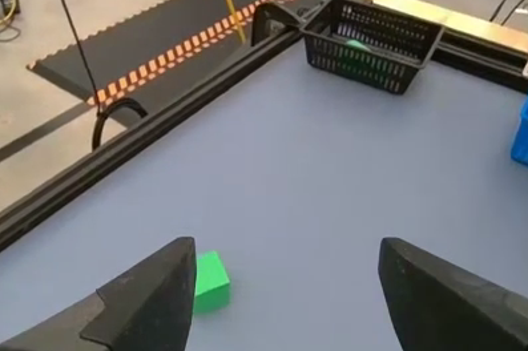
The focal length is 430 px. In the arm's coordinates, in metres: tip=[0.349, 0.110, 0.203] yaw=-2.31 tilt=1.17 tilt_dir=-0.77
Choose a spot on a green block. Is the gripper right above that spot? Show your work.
Green block: at (213, 279)
Spot straight below the gripper: below the image
Gap right in the image: about -0.023 m
Gap up in the image: about 0.109 m
Image right, in the arm's axes = (cos(yaw), sin(yaw)) = (cos(-2.31), sin(-2.31)) = (-0.674, -0.739)
Image up, in the arm's axes = (-sin(yaw), cos(yaw)) = (0.739, -0.674)
Move = gap right * image right + gap up * image up = -0.023 * (-0.674, -0.739) + 0.109 * (0.739, -0.674) = (0.096, -0.056) m
Target = tip + move = (0.349, 0.110) + (0.096, -0.056) = (0.445, 0.054) m
Length of the move = sqrt(0.096^2 + (-0.056)^2) = 0.111 m
Lined up (within 0.02 m)? 0.111 >= 0.02, so no
